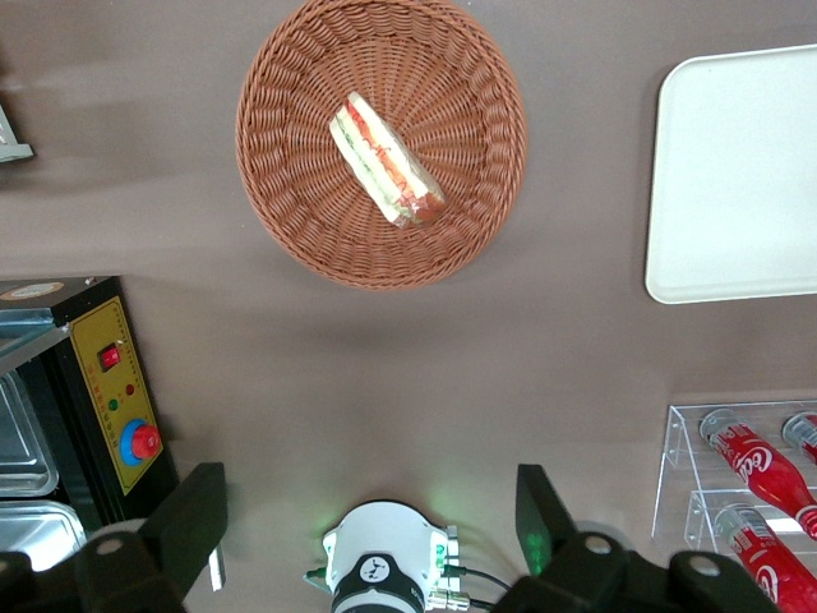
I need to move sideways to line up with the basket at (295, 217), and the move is 0.115 meters left.
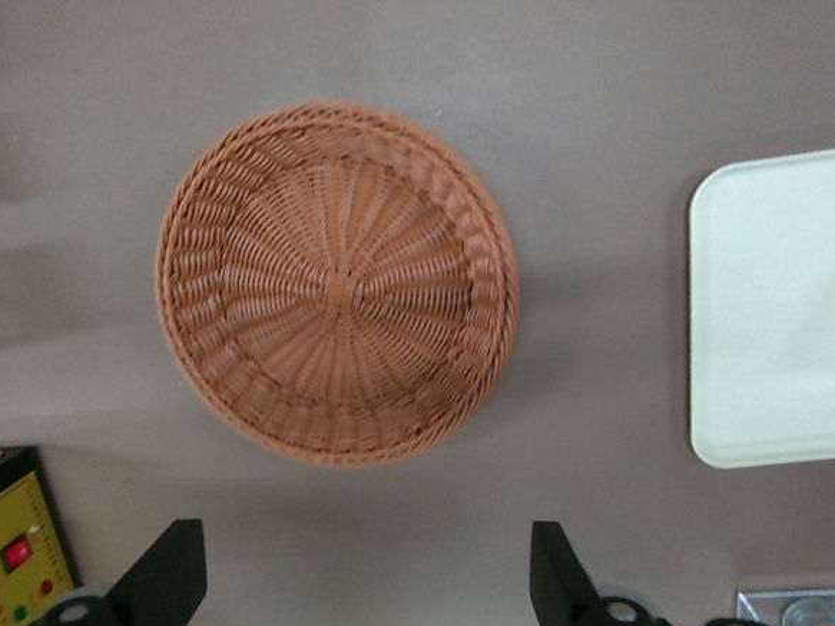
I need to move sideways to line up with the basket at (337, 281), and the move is 0.052 meters left.
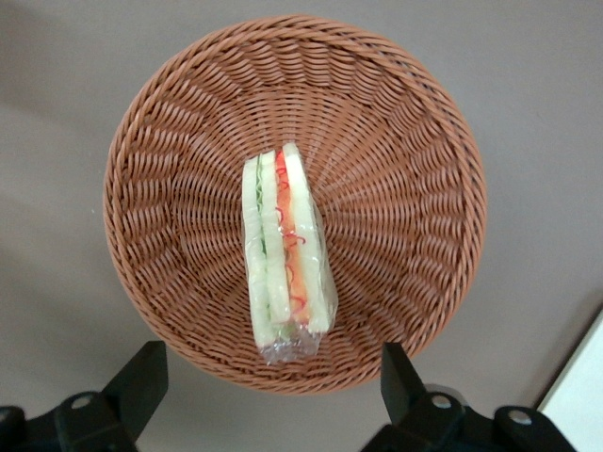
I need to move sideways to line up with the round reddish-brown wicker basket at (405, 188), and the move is 0.098 meters right.
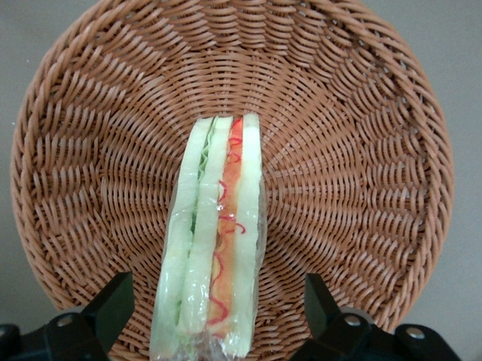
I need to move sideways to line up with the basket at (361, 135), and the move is 0.104 meters right.
